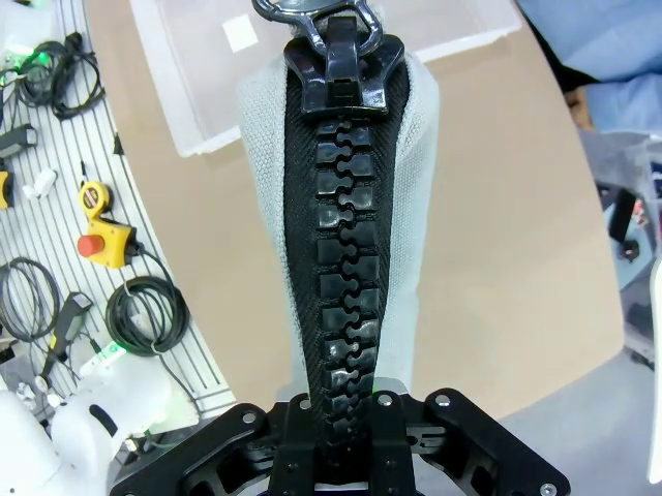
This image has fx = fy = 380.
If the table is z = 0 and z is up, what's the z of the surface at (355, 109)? Relative to the table, the height of the surface at (355, 109) is 37.5 centimeters.
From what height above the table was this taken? The lens's height over the table is 46.6 centimeters.
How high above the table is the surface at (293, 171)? Relative to the table, the height of the surface at (293, 171) is 37.3 centimeters.
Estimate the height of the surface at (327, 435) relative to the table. Measured up from the table, the surface at (327, 435) is at 38.2 centimeters.
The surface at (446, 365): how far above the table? Relative to the table, the height of the surface at (446, 365) is 0.0 centimeters.
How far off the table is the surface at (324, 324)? Measured up from the table, the surface at (324, 324) is at 38.0 centimeters.
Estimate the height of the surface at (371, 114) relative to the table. Measured up from the table, the surface at (371, 114) is at 37.4 centimeters.
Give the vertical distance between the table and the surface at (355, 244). Relative to the table, the height of the surface at (355, 244) is 37.9 centimeters.
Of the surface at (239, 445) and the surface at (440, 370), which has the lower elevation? The one that's lower is the surface at (440, 370).
